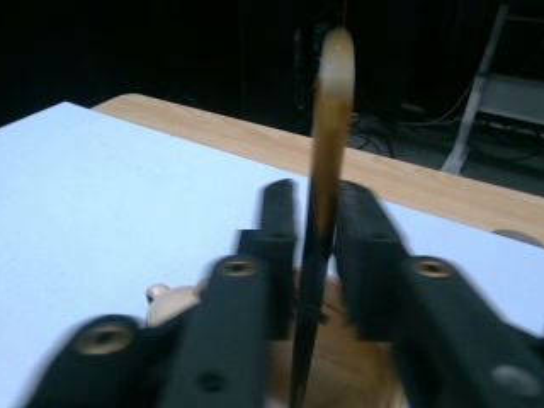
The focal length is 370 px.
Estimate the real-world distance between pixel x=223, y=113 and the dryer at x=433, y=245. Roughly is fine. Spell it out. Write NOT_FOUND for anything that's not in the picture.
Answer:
NOT_FOUND
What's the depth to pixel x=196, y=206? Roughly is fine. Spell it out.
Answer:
Thirty-two centimetres.
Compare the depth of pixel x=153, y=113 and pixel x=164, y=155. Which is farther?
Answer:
Pixel x=153, y=113.
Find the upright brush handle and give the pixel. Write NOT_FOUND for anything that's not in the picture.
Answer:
x=325, y=196
